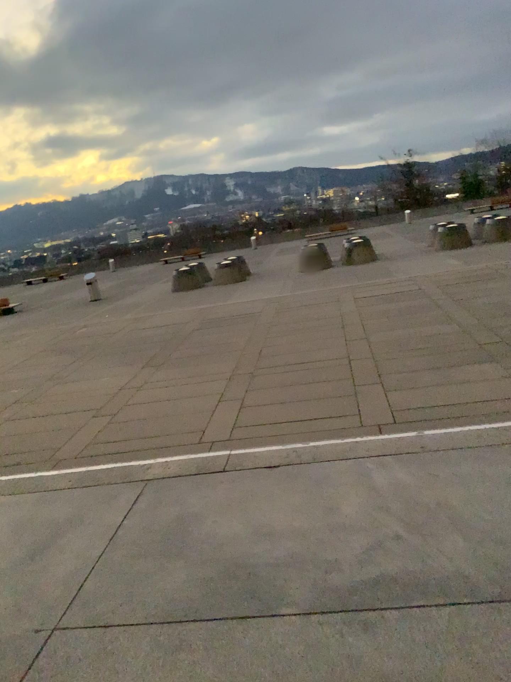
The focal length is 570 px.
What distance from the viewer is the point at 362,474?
3.38 meters

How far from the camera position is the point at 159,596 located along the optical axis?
255 centimetres

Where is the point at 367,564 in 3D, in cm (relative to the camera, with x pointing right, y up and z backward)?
(50, -103, -252)

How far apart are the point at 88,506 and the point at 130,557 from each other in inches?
29.3

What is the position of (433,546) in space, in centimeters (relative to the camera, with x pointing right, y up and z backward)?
(81, -96, -257)

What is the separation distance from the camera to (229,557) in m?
2.76

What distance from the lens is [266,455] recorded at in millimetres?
3889

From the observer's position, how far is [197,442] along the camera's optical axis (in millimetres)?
4527

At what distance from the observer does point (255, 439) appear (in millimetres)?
4406

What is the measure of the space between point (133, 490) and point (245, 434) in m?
1.14

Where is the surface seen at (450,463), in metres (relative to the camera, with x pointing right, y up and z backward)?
(1.15, -0.76, -3.33)

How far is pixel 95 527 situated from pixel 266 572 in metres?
1.17

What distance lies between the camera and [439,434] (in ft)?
11.8

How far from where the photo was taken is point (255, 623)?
228cm

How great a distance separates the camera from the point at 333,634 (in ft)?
7.10

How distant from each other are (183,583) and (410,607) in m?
1.02
